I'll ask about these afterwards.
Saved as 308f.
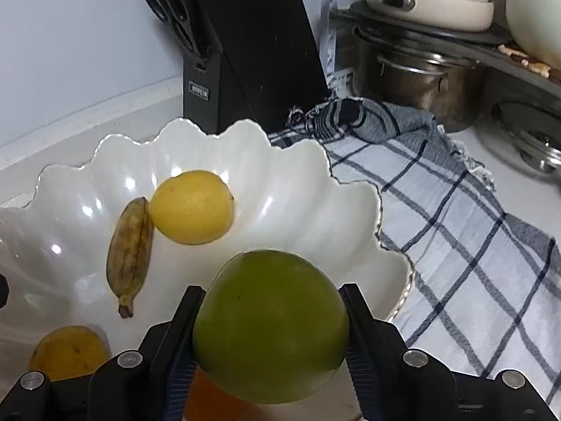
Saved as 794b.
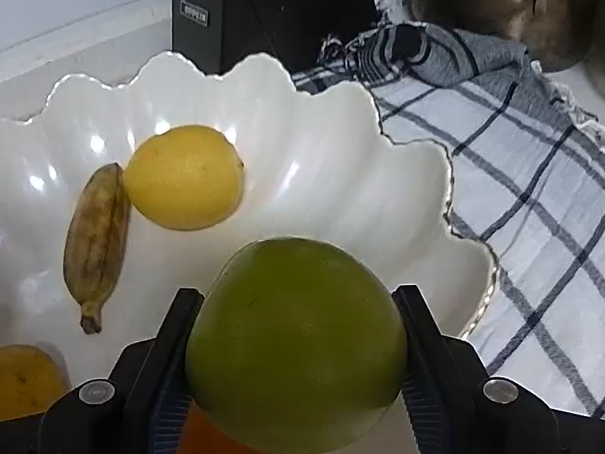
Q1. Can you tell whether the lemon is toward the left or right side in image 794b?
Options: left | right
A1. left

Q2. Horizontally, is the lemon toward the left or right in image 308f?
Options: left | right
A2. left

